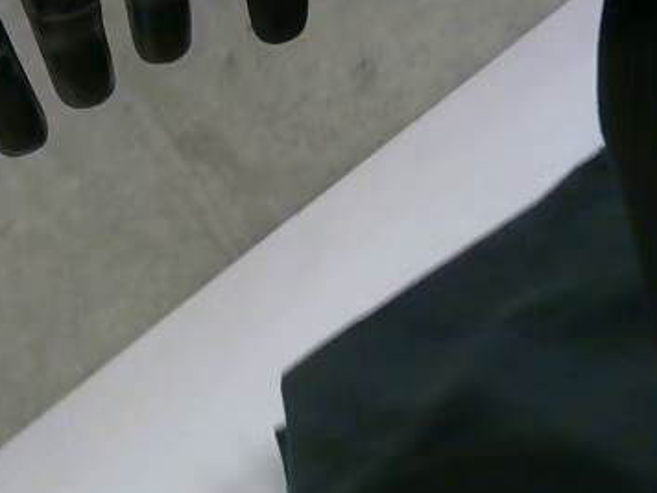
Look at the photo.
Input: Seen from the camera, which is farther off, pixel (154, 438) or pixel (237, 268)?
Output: pixel (237, 268)
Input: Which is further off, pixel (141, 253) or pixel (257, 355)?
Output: pixel (141, 253)
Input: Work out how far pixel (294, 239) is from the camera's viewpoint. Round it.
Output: 26 inches
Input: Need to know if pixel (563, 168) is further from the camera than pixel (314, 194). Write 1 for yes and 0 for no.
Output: 0
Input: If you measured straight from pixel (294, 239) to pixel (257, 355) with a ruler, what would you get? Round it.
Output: 7 inches
